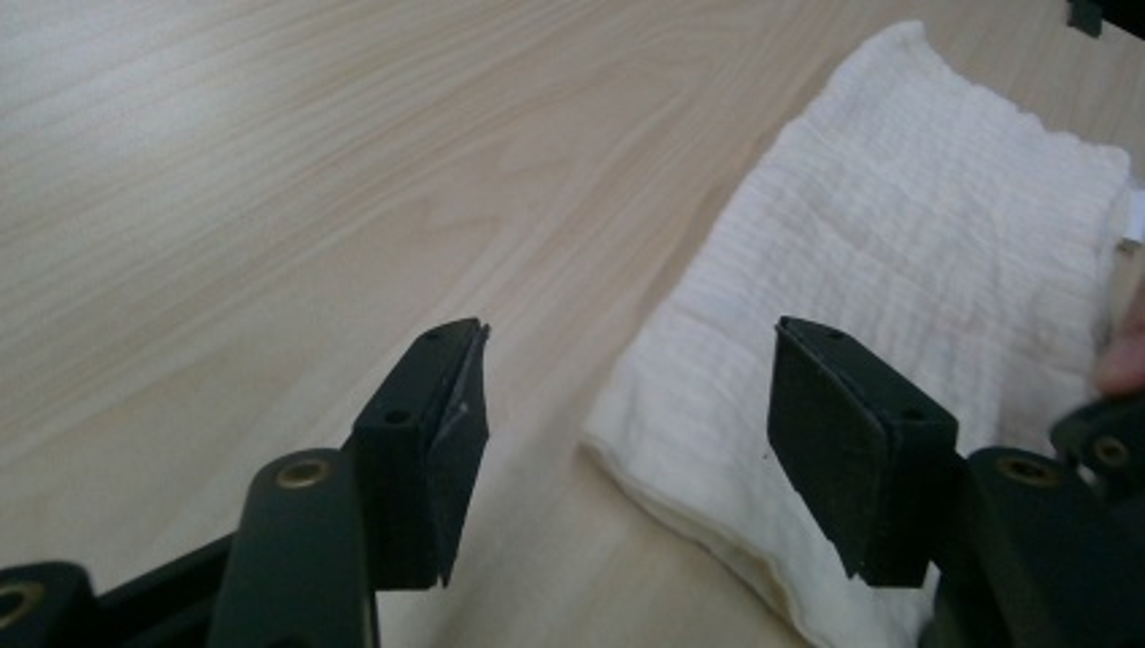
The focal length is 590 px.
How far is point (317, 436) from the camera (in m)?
0.145
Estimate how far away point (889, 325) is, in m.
0.199
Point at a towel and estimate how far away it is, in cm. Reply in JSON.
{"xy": [919, 222], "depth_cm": 23.2}
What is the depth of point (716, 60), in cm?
26.8
